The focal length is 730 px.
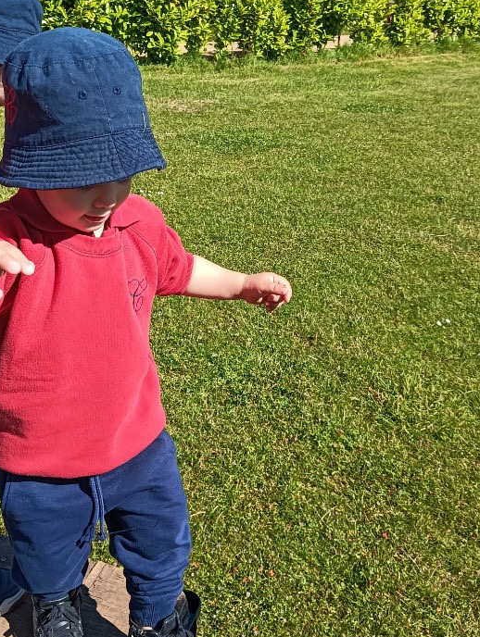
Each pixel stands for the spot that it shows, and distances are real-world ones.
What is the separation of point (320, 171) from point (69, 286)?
6210mm

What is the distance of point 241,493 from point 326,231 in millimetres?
3189

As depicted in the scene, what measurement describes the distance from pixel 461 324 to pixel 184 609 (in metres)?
3.03

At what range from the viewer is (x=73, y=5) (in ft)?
40.4

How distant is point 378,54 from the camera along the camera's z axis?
15.6m

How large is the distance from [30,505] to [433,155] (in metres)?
7.44

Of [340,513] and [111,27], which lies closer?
[340,513]

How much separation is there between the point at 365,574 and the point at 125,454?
4.61ft

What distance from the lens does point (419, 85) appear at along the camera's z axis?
12625mm

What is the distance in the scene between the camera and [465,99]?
11.5 m

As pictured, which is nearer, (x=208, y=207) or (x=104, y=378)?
(x=104, y=378)

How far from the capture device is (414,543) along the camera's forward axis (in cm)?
289

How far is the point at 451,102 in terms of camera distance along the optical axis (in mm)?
11250

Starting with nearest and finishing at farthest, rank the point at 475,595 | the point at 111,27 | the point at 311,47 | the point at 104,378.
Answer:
the point at 104,378 → the point at 475,595 → the point at 111,27 → the point at 311,47

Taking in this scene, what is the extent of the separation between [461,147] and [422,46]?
9324 millimetres

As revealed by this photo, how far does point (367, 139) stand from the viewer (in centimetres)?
884

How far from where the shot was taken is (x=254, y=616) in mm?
2563

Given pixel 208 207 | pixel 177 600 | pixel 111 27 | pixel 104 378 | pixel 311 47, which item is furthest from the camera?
pixel 311 47

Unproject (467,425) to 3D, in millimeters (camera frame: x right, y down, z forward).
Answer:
(1099, 519, 3593)

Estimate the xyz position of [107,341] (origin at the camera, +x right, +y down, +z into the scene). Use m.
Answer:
(-0.30, 0.05, 1.62)

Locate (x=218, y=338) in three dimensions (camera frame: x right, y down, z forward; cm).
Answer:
(-13, 12, 427)

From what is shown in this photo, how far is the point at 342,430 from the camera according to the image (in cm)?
352

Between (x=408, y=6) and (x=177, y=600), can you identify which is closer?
(x=177, y=600)
